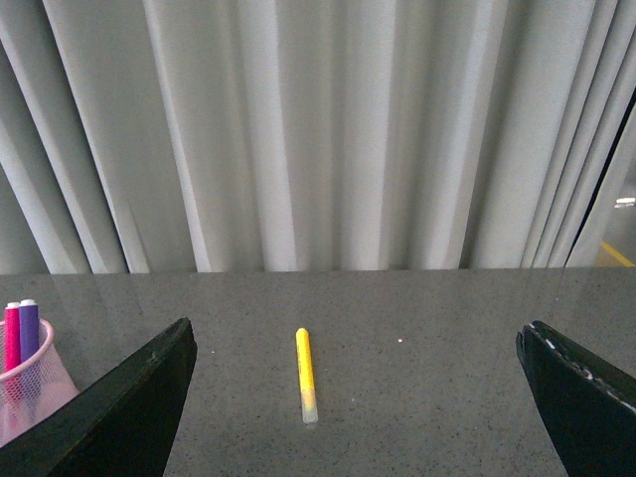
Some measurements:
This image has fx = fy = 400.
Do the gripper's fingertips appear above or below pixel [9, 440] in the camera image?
Above.
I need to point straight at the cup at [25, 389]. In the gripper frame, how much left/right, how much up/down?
Left 274 mm, then down 222 mm.
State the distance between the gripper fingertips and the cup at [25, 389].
About 389 mm.
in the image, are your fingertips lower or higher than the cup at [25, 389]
Higher.
